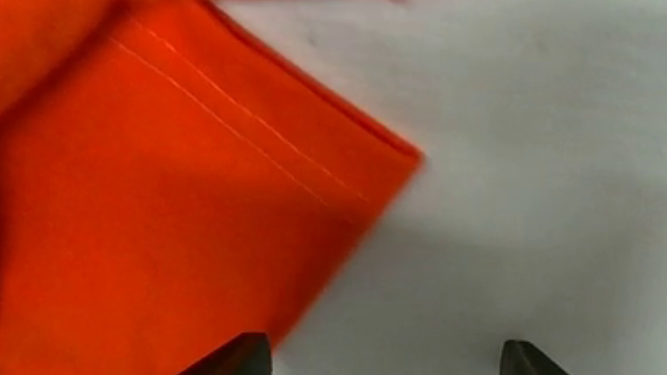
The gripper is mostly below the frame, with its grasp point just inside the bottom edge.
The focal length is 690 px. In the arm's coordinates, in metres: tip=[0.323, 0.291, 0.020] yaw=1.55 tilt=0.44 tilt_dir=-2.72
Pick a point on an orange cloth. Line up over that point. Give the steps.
Orange cloth: at (101, 189)
Going straight down, the gripper lands at: (391, 340)
Offset right in the picture ≈ -0.063 m
Offset up in the picture ≈ 0.033 m
Picture right, in the arm's axes = (cos(yaw), sin(yaw)) = (cos(1.55), sin(1.55)) = (0.021, 1.000)
Picture up, in the arm's axes = (-sin(yaw), cos(yaw)) = (-1.000, 0.021)
Move = offset right × picture right + offset up × picture up = -0.063 × (0.021, 1.000) + 0.033 × (-1.000, 0.021) = (-0.034, -0.062) m
Target = tip + move = (0.323, 0.291) + (-0.034, -0.062) = (0.289, 0.229) m
Distance to move = √((-0.034)² + (-0.062)²) = 0.071 m
Lined up before moving (within 0.02 m)? 0.071 ≥ 0.02, so no
